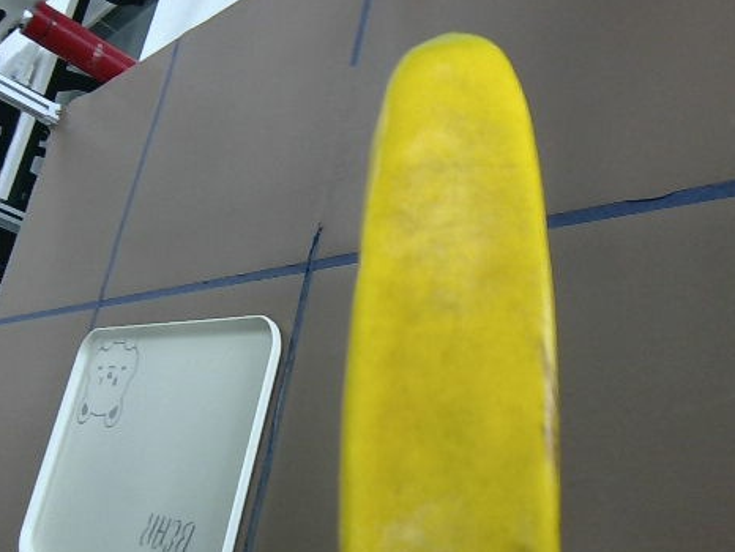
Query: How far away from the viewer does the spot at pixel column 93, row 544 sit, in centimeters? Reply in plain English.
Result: In this image, the depth of the spot at pixel column 93, row 544 is roughly 71 centimeters.
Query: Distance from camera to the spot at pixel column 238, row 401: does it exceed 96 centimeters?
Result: no
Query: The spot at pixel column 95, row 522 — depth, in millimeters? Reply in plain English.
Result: Measured from the camera, the spot at pixel column 95, row 522 is 724 millimeters away.
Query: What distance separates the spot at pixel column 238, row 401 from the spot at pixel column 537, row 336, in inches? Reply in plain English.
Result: In the real scene, the spot at pixel column 238, row 401 and the spot at pixel column 537, row 336 are separated by 21 inches, point to point.
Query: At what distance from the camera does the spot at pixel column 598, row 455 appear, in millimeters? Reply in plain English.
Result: The camera is separated from the spot at pixel column 598, row 455 by 388 millimeters.
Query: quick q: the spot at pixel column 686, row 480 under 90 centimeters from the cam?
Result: yes
